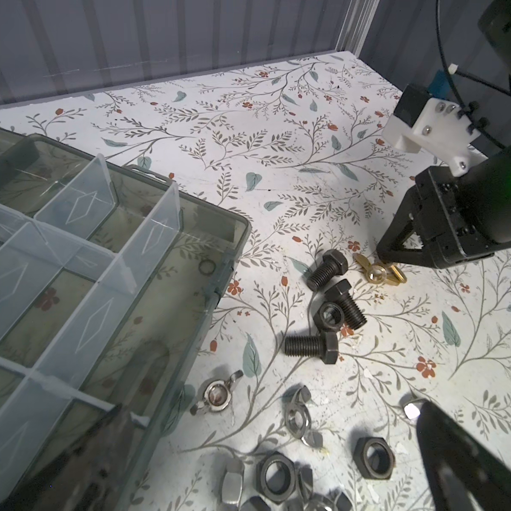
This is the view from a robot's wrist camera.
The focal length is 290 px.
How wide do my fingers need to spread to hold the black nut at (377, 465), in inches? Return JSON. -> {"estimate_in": 1.1}
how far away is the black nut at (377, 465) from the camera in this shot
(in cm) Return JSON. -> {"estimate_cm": 19.5}
